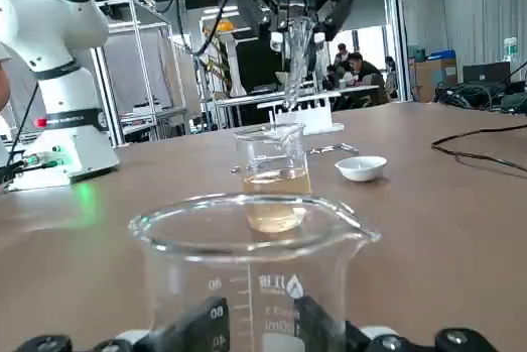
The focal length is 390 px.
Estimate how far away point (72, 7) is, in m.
0.824
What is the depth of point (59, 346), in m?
0.097
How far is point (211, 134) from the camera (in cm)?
144.2
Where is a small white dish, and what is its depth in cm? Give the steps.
Pixel: (361, 168)
Opposite edges: (339, 169), (383, 169)
Apparent size = 383 − 339 = 44 px
True size ≈ 5.7 cm
Depth = focal length × true size ÷ apparent size = 390 × 5.7 ÷ 44 = 50.5 cm
